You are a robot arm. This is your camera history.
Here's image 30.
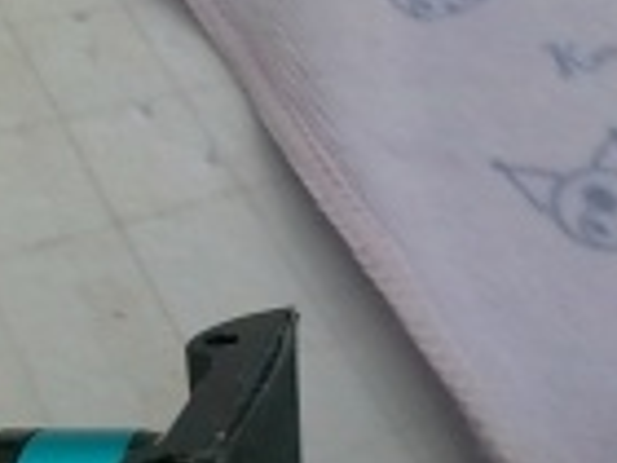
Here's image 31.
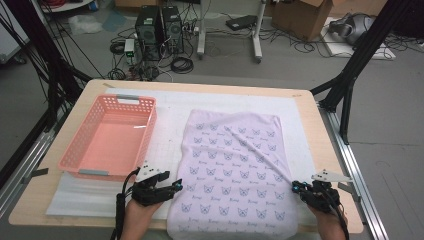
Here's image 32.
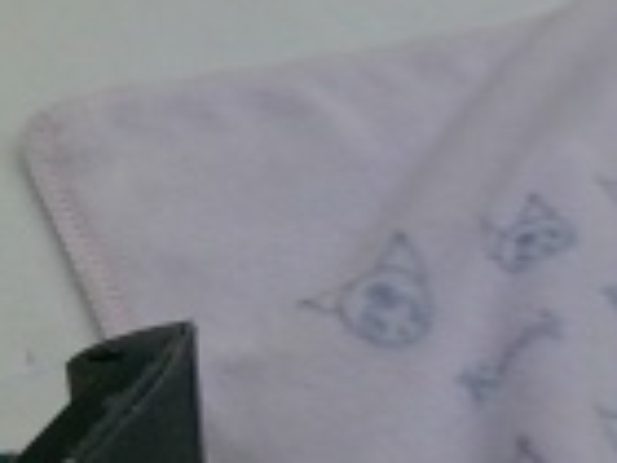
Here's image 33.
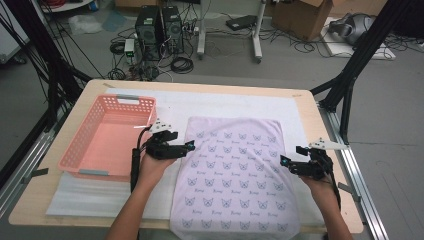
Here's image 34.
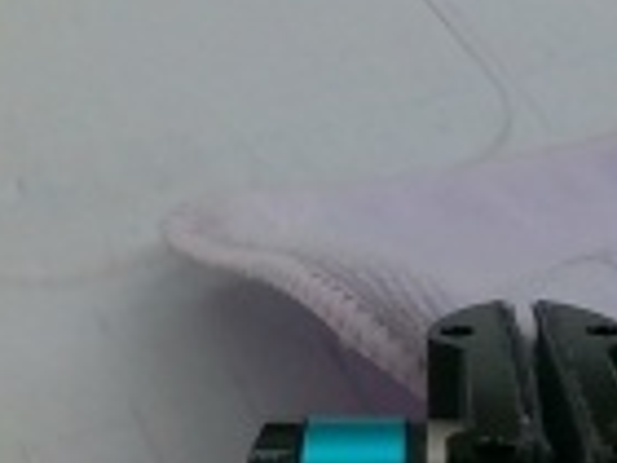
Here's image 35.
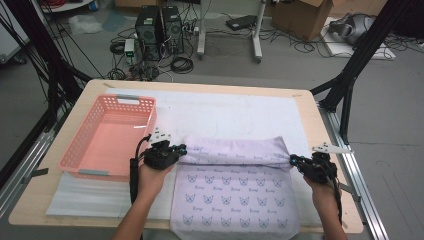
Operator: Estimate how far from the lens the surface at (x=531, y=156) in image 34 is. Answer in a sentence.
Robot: I'd say 23.4 centimetres.
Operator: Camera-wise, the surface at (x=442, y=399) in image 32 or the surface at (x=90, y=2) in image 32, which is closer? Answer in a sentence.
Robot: The surface at (x=442, y=399) in image 32 is nearer the lens.
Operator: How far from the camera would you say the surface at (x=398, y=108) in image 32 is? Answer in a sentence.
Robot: Its depth is about 27.2 centimetres.
